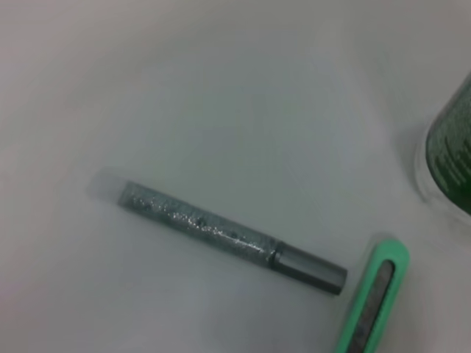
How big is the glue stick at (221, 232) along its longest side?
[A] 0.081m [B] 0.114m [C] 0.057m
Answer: [B] 0.114m
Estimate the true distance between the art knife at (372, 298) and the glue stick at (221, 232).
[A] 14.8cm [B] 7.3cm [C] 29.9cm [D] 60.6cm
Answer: [B] 7.3cm
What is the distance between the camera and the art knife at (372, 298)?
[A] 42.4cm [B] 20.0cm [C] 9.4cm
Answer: [B] 20.0cm
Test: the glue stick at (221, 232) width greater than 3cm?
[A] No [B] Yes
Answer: [A] No
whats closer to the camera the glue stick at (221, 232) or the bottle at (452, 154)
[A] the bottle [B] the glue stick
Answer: [A] the bottle
